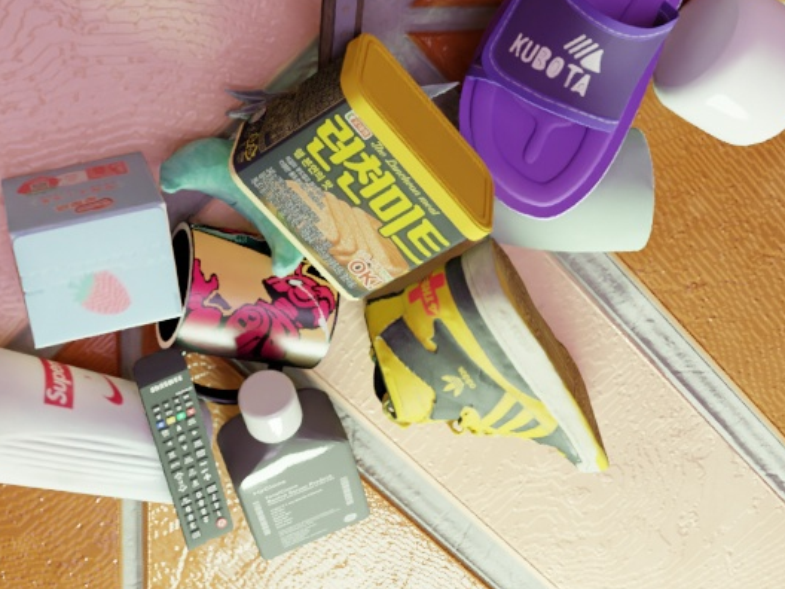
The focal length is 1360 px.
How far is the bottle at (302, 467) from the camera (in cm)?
90.3
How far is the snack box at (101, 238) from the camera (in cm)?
83.5
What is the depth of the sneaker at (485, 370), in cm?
93.7
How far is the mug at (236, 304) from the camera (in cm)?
88.2
